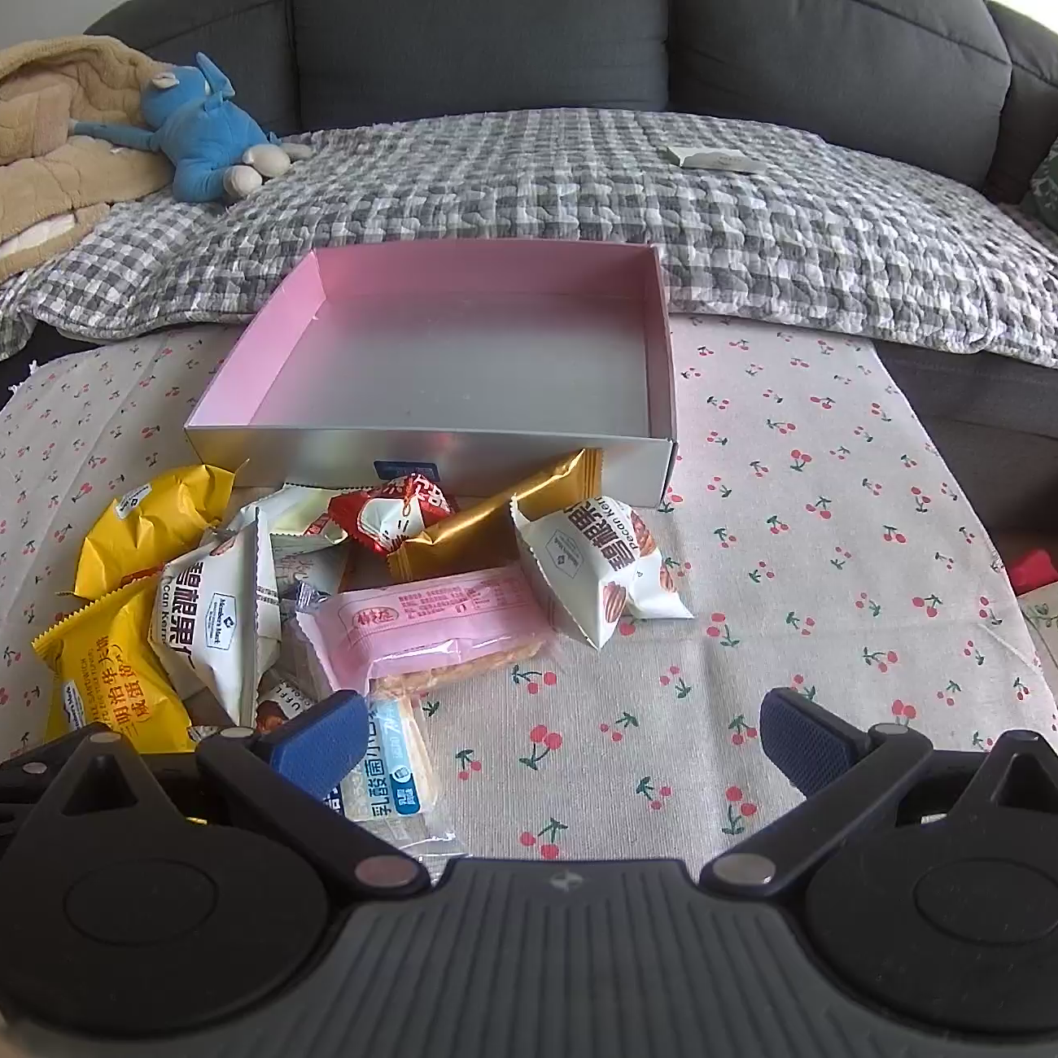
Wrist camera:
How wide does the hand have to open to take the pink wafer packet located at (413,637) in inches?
approximately 1.5 in
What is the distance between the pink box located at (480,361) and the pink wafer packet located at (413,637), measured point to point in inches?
approximately 8.7 in
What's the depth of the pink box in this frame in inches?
approximately 14.1 in
